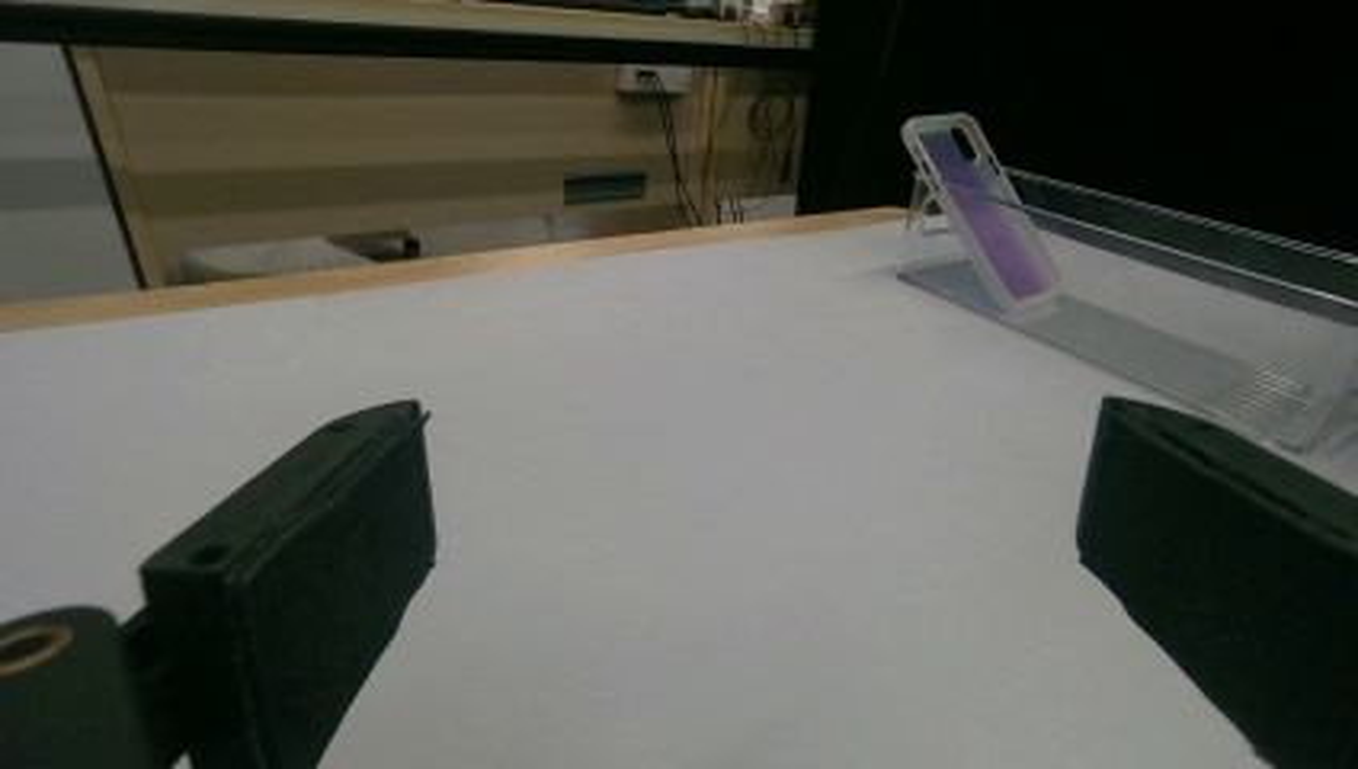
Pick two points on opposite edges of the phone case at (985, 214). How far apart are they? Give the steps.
Actual size ≈ 15.2 cm
Edge pixels: (929, 116), (1036, 303)
Size in the image = sqrt((1036 - 929)^2 + (303 - 116)^2) = 215 px
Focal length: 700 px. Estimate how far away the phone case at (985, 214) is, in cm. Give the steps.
Distance from the camera = focal length * actual size / size in the image = 700 * 15.2 / 215 = 49.5 cm
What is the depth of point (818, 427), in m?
0.308
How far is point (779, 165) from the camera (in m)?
1.838
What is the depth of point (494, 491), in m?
0.251
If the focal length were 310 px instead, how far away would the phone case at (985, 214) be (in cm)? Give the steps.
Distance from the camera = focal length * actual size / size in the image = 310 * 15.2 / 215 = 21.9 cm
